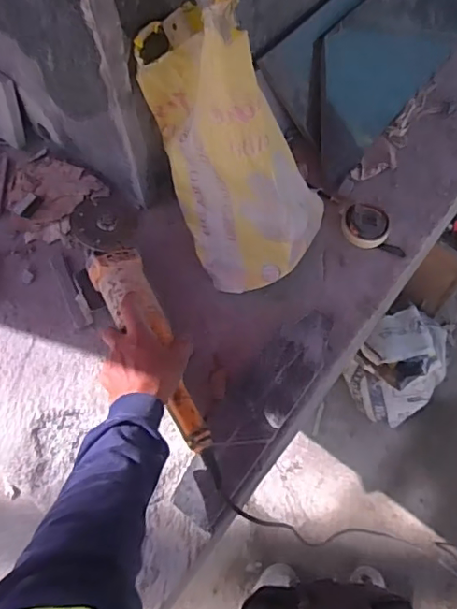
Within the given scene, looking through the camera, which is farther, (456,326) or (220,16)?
(456,326)

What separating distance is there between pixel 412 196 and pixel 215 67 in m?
0.474

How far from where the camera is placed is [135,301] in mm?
731

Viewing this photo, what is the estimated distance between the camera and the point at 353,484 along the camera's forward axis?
1.430 meters

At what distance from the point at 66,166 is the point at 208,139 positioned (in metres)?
0.359

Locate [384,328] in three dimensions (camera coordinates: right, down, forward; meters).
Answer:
(0.367, 0.056, 1.218)

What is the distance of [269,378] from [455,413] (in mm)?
966

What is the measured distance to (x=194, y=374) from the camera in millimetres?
779

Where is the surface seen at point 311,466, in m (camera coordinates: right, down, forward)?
(0.226, 0.428, 1.451)

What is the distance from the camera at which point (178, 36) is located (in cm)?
66.0

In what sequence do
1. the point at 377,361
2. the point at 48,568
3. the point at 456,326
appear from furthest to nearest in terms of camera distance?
the point at 456,326
the point at 377,361
the point at 48,568

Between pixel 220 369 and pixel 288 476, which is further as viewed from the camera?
pixel 288 476

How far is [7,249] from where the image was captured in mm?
871

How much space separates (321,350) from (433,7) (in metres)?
0.804

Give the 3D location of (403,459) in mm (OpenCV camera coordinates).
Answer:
(474, 416, 1436)

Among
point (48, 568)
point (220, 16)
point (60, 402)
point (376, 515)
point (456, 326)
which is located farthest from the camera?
point (456, 326)

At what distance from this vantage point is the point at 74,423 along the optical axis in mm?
774

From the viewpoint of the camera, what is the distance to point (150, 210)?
886mm

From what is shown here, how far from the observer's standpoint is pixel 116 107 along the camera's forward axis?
69.1 cm

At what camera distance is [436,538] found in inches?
54.08

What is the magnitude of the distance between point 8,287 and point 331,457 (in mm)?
982

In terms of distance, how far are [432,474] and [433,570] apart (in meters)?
0.221

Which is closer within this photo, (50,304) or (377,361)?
(50,304)
